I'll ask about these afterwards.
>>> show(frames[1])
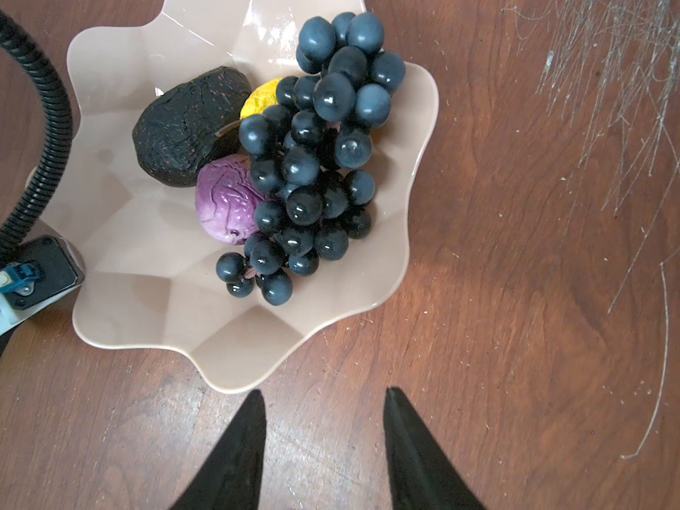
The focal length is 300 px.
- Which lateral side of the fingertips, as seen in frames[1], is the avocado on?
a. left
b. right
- a. left
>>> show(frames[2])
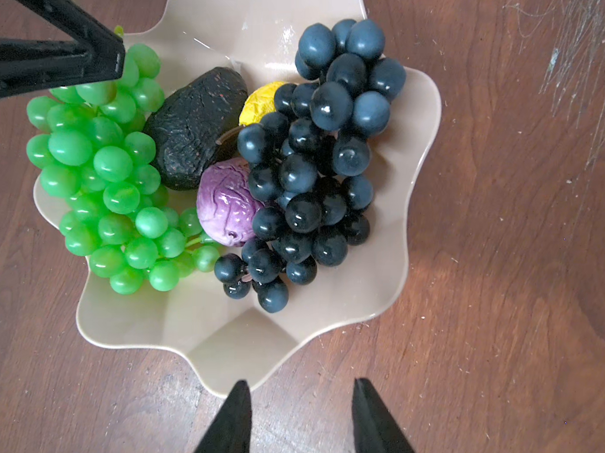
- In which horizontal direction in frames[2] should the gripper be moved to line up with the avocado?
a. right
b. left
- b. left
